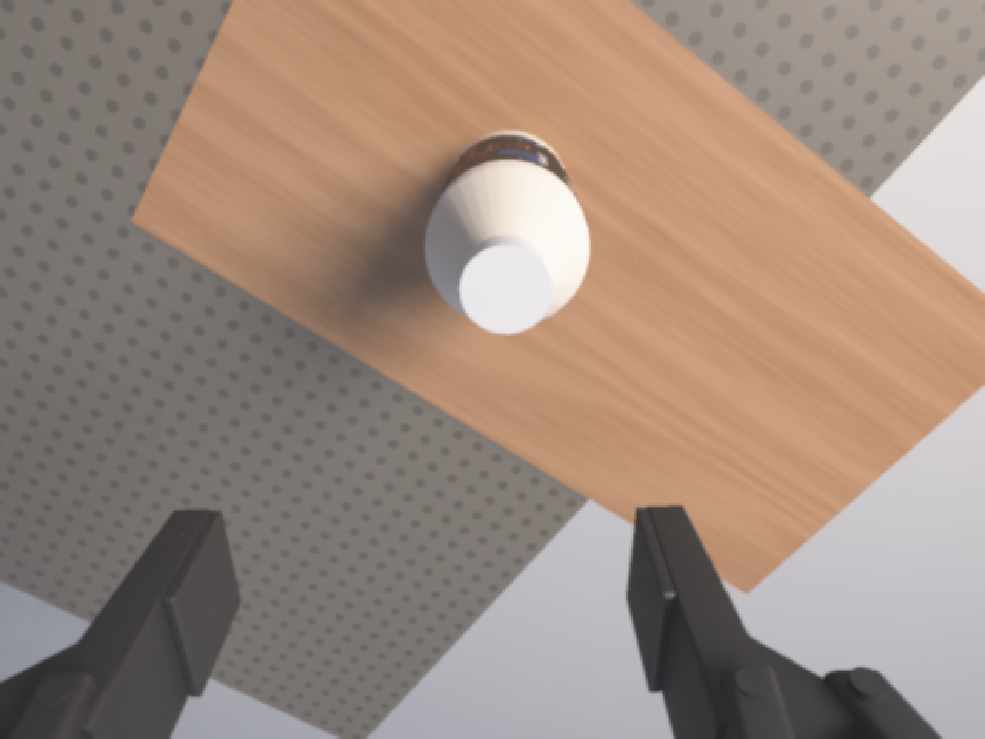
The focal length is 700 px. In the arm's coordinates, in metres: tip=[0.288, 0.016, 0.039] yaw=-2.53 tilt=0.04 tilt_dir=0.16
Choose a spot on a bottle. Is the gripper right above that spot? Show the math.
Bottle: pixel (507, 233)
Spot straight below the gripper: (469, 305)
Gap right in the picture ~ 0.014 m
Gap up in the picture ~ 0.030 m
Picture right, in the arm's axes = (cos(yaw), sin(yaw)) = (cos(-2.53), sin(-2.53)) = (-0.819, -0.574)
Picture up, in the arm's axes = (-sin(yaw), cos(yaw)) = (0.574, -0.819)
Move = gap right * picture right + gap up * picture up = 0.014 * (-0.819, -0.574) + 0.030 * (0.574, -0.819) = (0.006, -0.033) m
Goal = tip + move = (0.288, 0.016) + (0.006, -0.033) = (0.294, -0.017) m
Distance to move = sqrt(0.006**2 + (-0.033)**2) = 0.034 m
Lined up (within 0.02 m)? 0.034 >= 0.02, so no
